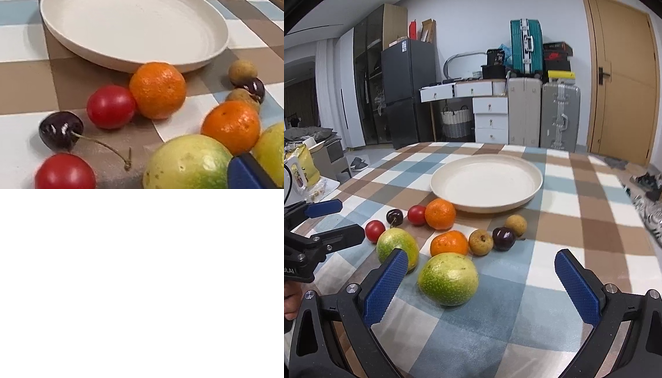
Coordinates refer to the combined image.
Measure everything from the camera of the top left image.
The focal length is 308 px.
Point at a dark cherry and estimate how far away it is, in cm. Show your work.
Location: (60, 130)
Edges: (45, 146), (76, 115)
Apparent span = √((76 - 45)² + (146 - 115)²) = 44 px
Actual span ≈ 3.0 cm
Distance from the camera = focal length × actual span / apparent span = 308 × 3.0 / 44 = 21.0 cm
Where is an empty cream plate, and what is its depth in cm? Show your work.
Location: (216, 46)
Edges: (39, 10), (227, 39)
Apparent span = √((227 - 39)² + (39 - 10)²) = 190 px
Actual span ≈ 21.1 cm
Distance from the camera = focal length × actual span / apparent span = 308 × 21.1 / 190 = 34.2 cm
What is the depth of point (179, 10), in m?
0.403
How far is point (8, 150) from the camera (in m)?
0.210
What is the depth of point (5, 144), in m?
0.213
